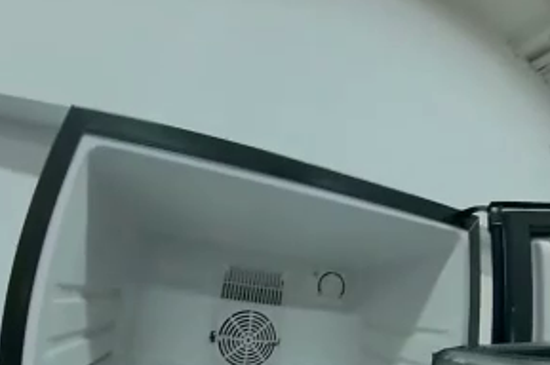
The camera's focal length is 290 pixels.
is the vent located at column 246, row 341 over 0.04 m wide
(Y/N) Y
